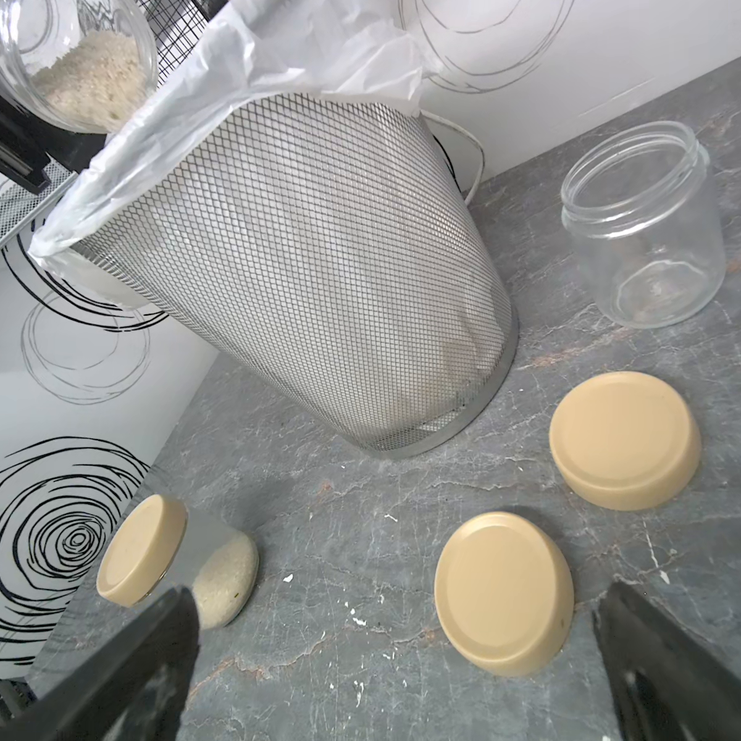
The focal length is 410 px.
Operator: Seen from in front of a backlit sign showing this photo, does the jar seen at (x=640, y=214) appear to the right or left of the tan lid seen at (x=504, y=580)?
Robot: right
Operator: If I'm looking into the lens and want the jar moved next to the tan lid, do I move it to my left or right?
Robot: right
Operator: Cutting away the image from the bottom up, is the jar gone before the tan lid?
Robot: no
